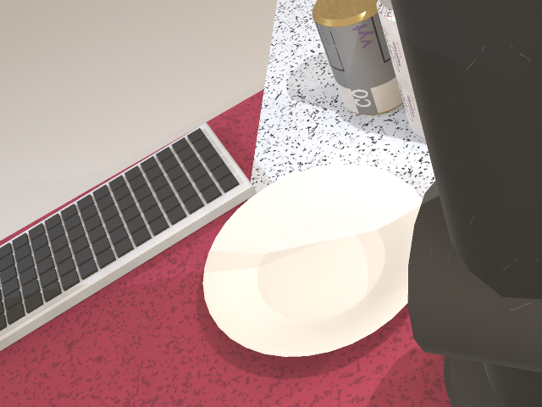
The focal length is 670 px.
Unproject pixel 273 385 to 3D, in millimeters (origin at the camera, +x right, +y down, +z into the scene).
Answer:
(2, 131, 487)

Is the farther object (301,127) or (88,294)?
(301,127)

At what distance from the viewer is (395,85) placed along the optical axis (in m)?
0.62

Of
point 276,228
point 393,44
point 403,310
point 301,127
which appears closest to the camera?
point 403,310

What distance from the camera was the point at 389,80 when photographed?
2.027 ft

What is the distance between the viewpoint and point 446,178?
0.27m

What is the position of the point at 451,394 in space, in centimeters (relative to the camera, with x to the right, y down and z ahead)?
(10.7, 11.3, 40.0)

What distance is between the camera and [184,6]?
8.513 feet

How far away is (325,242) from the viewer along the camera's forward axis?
0.56 meters

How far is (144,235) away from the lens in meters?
0.62

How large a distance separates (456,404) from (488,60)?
0.25 meters

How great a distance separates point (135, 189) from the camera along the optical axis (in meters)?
0.68

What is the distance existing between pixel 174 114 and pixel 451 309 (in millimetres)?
1861

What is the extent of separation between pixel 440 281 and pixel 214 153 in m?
0.39

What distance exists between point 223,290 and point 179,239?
0.10m

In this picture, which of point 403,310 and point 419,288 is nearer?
point 419,288

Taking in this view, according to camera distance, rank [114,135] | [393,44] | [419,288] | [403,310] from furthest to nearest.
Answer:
[114,135], [393,44], [403,310], [419,288]

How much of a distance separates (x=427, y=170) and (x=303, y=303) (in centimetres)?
16.2

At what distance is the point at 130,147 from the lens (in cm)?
206.0

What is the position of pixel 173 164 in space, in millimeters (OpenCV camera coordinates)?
(-99, -39, 681)

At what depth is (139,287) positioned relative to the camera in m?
0.60

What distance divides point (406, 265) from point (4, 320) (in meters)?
0.37
